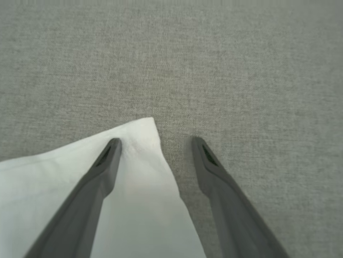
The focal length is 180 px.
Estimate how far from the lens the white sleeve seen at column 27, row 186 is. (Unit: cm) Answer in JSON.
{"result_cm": 8.1}
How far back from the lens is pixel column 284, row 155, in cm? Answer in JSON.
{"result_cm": 10.9}
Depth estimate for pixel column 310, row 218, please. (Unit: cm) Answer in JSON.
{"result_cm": 10.6}
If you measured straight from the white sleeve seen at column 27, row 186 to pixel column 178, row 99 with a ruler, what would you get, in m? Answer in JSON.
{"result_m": 0.094}
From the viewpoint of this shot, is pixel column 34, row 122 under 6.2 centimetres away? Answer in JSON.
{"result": false}
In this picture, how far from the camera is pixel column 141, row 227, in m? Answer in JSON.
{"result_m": 0.090}
